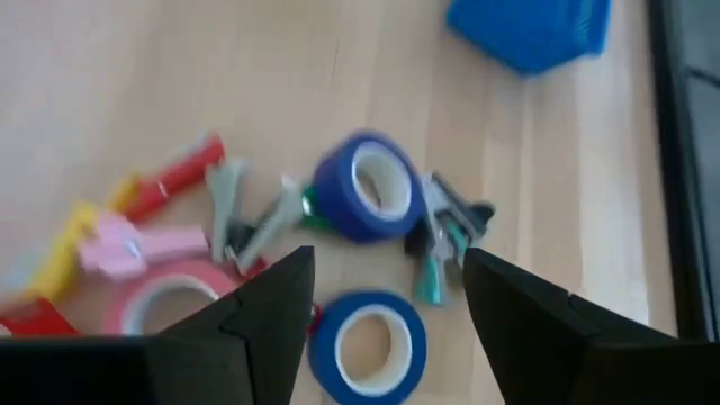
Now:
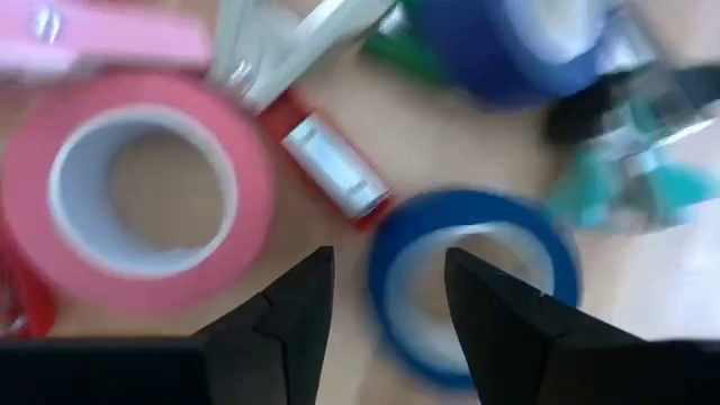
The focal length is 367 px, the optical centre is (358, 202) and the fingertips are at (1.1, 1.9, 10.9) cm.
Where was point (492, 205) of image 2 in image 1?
[374, 301]
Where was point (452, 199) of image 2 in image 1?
[353, 298]
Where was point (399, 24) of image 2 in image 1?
[314, 212]
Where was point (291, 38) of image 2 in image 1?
[257, 230]
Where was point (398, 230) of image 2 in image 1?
[325, 323]
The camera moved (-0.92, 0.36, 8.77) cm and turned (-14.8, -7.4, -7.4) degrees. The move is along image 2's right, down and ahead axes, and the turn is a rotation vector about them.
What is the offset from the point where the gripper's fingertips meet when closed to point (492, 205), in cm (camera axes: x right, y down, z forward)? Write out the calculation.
Match in image 1: (374, 301)
Lens distortion: small
Corrected for the turn = (374, 301) rotated by (14.8, 7.4, 7.4) degrees = (414, 209)
Disparity in x = 414 - 492 = -78 px
Pixels from centre = 414 - 358 = 56 px
Depth = (focal length * move right - pixels from centre * move ahead) / disparity = (367 * (-0.92) - 56 * 8.77) / (-78) = (-337.64 - 491.12) / (-78) = -828.76 / (-78) = 10.6 cm
Right of the camera = (x - centre x) * depth / focal length = (492 - 358) * 10.6 / 367 = 3.9 cm
Down from the camera = (y - centre y) * depth / focal length = (205 - 202) * 10.6 / 367 = 0.1 cm
Offset = (right, down, depth) - fingertips = (3.9, 0.1, 10.6) - (1.1, 1.9, 10.9) = (2.8, -1.8, -0.3) cm
Would the fingertips close on that exact spot? maybe
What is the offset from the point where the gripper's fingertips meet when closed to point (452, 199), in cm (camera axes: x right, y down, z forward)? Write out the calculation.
Match in image 1: (353, 298)
Lens distortion: small
Corrected for the turn = (353, 298) rotated by (14.8, 7.4, 7.4) degrees = (394, 203)
Disparity in x = 394 - 452 = -58 px
Pixels from centre = 394 - 358 = 36 px
Depth = (focal length * move right - pixels from centre * move ahead) / disparity = (367 * (-0.92) - 36 * 8.77) / (-58) = (-337.64 - 315.72) / (-58) = -653.36 / (-58) = 11.3 cm
Right of the camera = (x - centre x) * depth / focal length = (452 - 358) * 11.3 / 367 = 2.9 cm
Down from the camera = (y - centre y) * depth / focal length = (199 - 202) * 11.3 / 367 = -0.1 cm
Offset = (right, down, depth) - fingertips = (2.9, -0.1, 11.3) - (1.1, 1.9, 10.9) = (1.8, -2.0, 0.4) cm
Would the fingertips close on that exact spot? maybe
